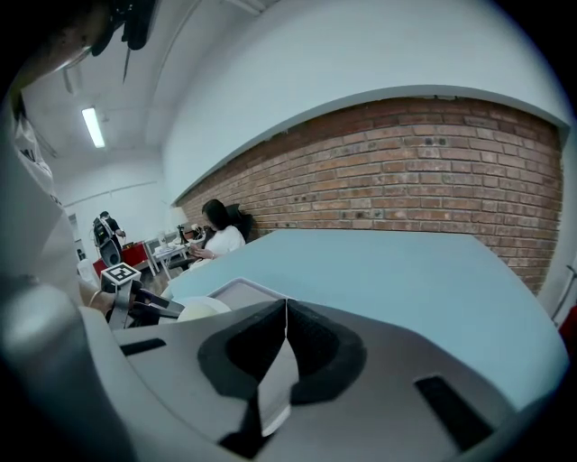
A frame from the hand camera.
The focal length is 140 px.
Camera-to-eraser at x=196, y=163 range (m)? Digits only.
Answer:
Not in view.
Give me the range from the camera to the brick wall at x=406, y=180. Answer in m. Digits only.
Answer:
0.514
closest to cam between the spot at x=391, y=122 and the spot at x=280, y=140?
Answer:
spot at x=391, y=122
